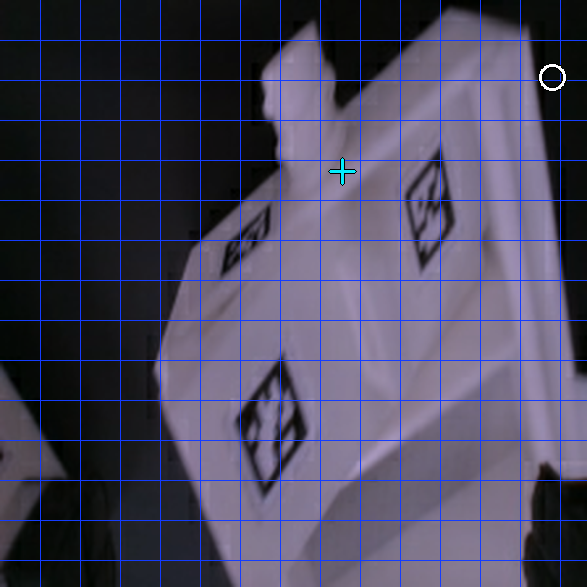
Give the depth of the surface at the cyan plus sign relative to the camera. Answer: It's 134 millimeters away.
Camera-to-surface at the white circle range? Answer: 176 millimeters or so.
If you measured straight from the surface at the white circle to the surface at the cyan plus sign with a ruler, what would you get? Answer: Estimated: 107 millimeters.
